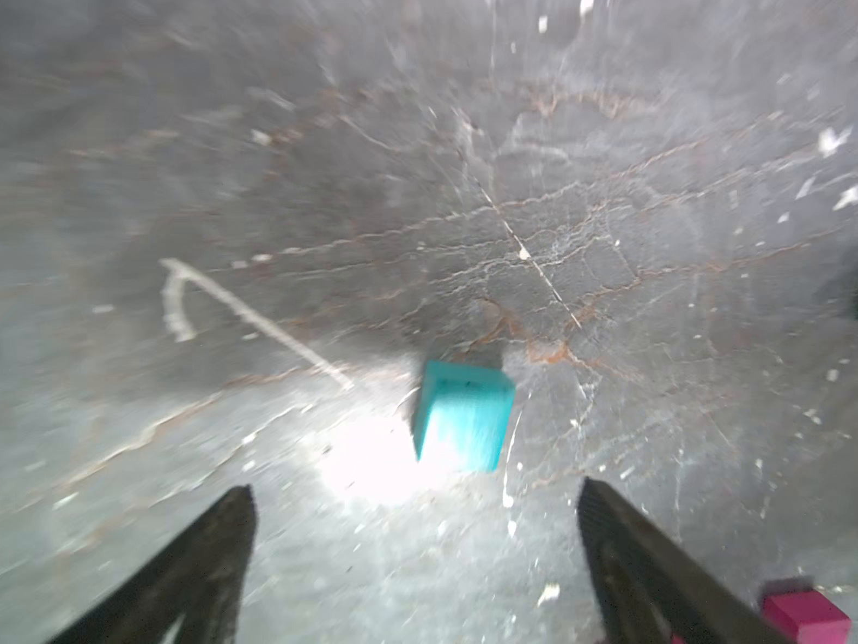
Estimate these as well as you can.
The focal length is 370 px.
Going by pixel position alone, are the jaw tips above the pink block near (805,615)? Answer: yes
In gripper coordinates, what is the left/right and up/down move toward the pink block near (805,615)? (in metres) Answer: right by 0.184 m, then down by 0.115 m
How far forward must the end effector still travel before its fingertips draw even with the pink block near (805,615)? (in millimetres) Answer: 30 mm
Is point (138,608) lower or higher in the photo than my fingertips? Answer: lower
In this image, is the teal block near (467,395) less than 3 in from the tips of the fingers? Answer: yes
